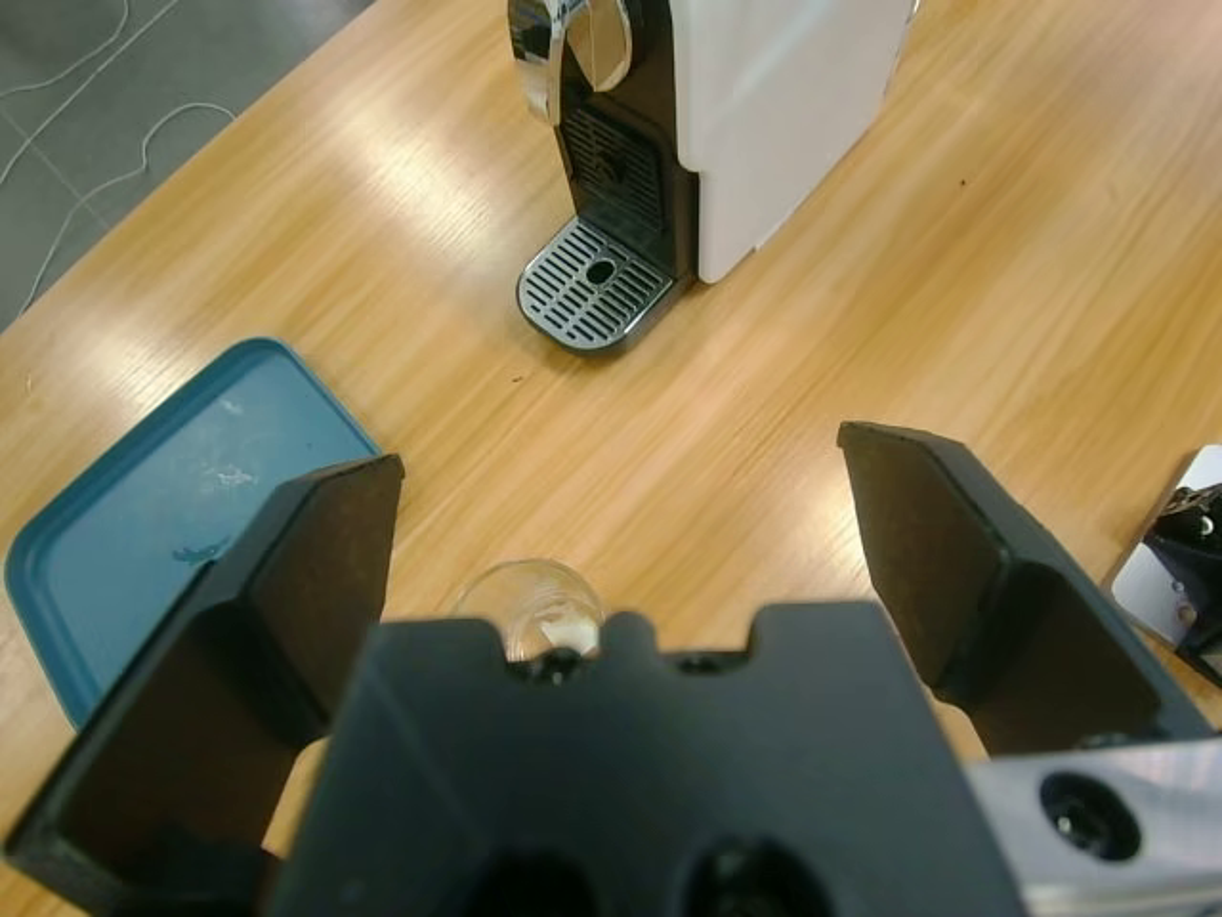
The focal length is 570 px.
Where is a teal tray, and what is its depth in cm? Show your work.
Location: (163, 505)
Edge pixels: (33, 644), (318, 378)
Span in pixels = √((318 - 33)² + (644 - 378)²) = 390 px
Actual span ≈ 24.3 cm
Distance = focal length · actual span / span in pixels = 570 · 24.3 / 390 = 35.5 cm
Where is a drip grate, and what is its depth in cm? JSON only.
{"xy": [596, 285], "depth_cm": 34.9}
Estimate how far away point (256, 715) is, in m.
0.077
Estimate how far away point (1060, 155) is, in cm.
36.6
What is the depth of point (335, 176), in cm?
43.1
